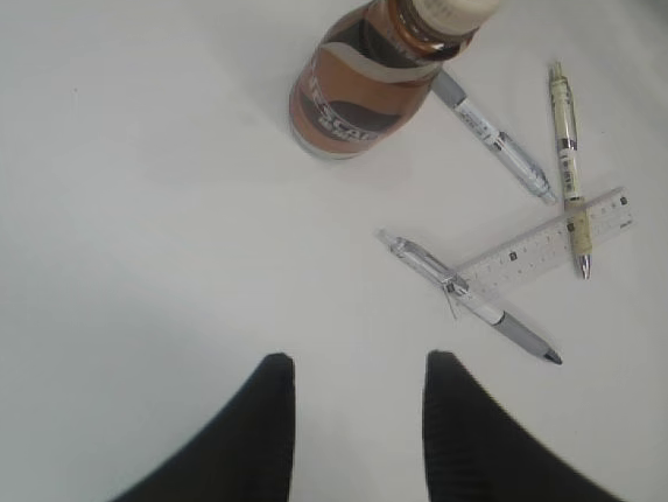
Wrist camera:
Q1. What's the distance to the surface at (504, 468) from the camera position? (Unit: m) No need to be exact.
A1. 0.08m.

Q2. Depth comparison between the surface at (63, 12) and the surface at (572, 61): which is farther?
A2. The surface at (572, 61).

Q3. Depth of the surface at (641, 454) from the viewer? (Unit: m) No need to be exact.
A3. 0.40m.

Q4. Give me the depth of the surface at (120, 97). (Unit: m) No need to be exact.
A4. 0.31m.

